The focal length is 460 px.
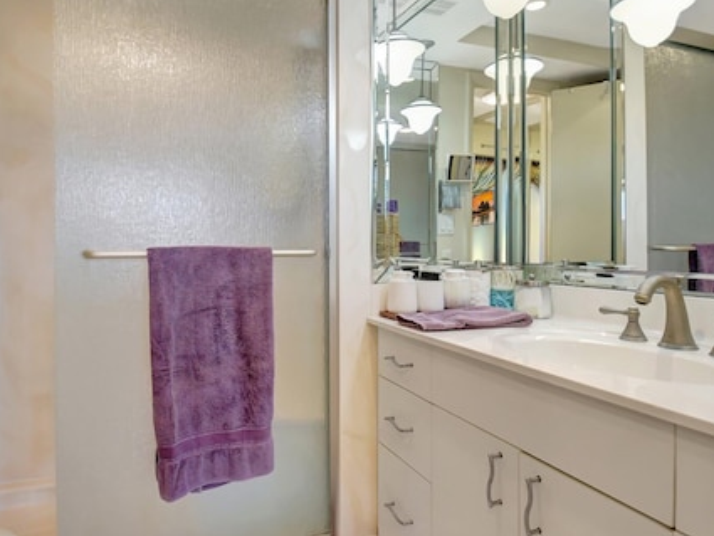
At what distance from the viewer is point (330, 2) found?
57.6 inches

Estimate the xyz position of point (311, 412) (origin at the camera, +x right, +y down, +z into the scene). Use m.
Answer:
(-0.16, 0.47, 1.51)

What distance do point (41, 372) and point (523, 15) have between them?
2357 millimetres

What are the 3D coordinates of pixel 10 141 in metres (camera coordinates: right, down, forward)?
(-1.45, -0.53, 1.73)

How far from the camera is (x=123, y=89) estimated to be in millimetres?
1175

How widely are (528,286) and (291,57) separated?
1063 mm

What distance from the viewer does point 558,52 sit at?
1569 millimetres

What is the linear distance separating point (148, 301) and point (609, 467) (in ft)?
3.61

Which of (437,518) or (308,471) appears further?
(308,471)

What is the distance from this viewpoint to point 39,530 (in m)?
1.68

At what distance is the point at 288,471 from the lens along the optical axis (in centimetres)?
149

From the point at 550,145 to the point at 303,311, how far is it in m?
1.02

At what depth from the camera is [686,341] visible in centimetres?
111

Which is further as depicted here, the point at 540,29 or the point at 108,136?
the point at 540,29

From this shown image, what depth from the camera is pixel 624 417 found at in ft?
2.56

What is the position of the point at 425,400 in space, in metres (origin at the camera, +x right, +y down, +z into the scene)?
(0.18, 0.36, 1.27)

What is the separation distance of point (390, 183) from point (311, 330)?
2.00 ft

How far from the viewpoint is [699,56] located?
119cm

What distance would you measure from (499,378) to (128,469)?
1.03 m

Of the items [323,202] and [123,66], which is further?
[323,202]

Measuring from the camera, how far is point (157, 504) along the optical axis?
130 cm
